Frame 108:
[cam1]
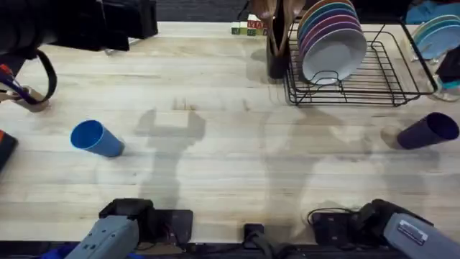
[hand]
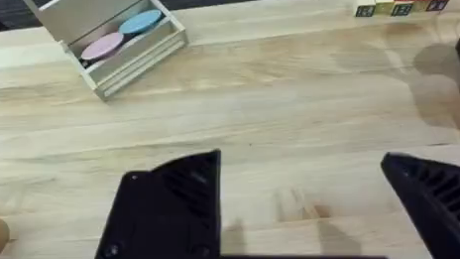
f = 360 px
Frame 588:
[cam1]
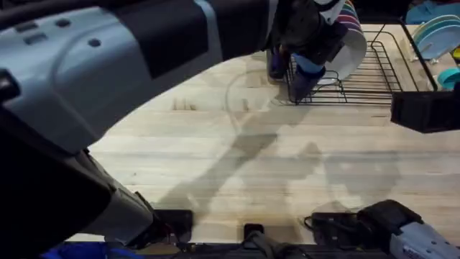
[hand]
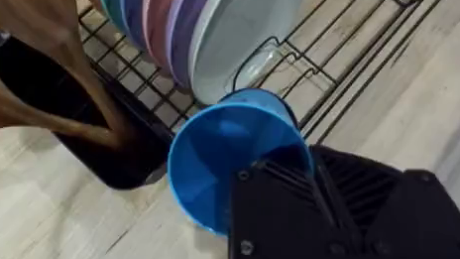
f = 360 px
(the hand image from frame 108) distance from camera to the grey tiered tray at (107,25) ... 636 millimeters
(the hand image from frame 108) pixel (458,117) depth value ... 555 millimeters
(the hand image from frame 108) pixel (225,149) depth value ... 563 millimeters
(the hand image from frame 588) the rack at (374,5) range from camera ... 479 millimeters
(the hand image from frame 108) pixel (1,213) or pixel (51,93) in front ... pixel (1,213)
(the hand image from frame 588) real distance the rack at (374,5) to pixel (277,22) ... 158 millimeters
